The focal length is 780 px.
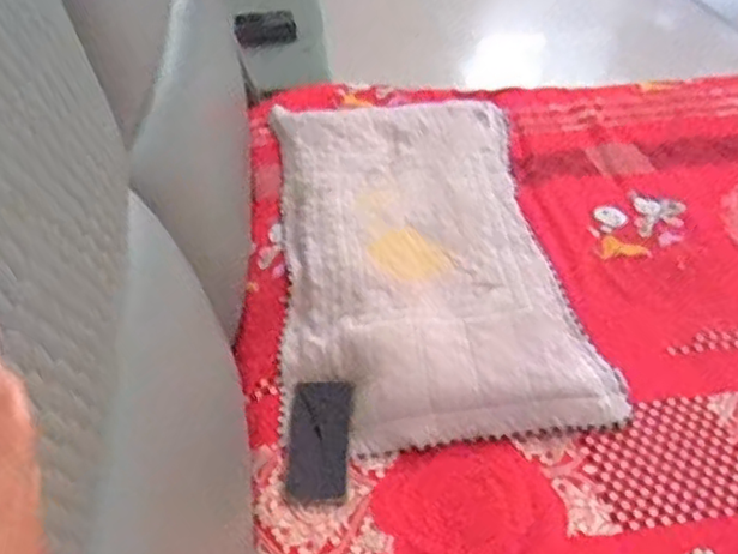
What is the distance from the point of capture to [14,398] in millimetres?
352

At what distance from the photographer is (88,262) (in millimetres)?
544

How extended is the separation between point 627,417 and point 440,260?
1.079ft

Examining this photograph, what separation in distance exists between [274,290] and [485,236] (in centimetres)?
31.9

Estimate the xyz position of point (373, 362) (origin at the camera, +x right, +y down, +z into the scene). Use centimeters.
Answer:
(0.5, 10.6, 96.5)

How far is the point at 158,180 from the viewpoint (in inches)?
37.51

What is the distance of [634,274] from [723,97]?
0.518m

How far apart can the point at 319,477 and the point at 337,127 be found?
2.128ft

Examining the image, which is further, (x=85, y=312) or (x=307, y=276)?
(x=307, y=276)

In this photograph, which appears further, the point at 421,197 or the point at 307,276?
the point at 421,197

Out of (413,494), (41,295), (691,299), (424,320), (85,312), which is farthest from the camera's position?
(691,299)

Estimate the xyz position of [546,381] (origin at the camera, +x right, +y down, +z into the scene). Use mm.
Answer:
(220, 129, 963)

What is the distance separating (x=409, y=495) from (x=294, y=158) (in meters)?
0.638

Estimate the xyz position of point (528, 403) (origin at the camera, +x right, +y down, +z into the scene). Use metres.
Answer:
(0.195, 0.154, 0.951)

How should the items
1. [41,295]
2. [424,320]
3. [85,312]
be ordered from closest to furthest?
1. [41,295]
2. [85,312]
3. [424,320]

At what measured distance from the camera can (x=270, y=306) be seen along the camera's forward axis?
3.497 ft

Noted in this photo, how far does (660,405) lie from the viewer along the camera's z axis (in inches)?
37.82

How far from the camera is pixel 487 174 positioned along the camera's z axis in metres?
1.254

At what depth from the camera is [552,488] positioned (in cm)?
89.5

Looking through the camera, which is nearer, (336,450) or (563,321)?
(336,450)

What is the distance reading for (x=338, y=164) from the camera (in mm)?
1243

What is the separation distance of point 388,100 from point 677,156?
540mm

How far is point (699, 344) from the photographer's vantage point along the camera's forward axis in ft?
3.437
